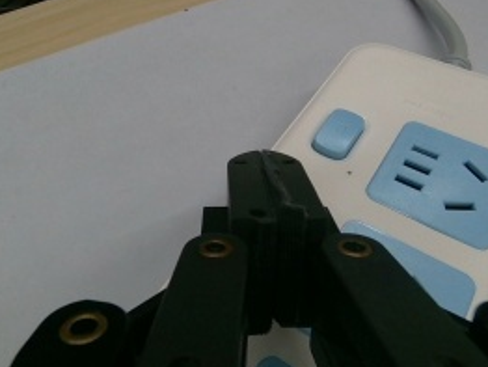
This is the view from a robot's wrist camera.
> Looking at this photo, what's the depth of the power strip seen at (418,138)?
approx. 12 centimeters
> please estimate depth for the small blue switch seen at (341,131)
approx. 12 centimeters
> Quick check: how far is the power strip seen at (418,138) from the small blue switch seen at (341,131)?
approx. 2 centimeters
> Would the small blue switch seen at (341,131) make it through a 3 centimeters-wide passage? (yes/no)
yes
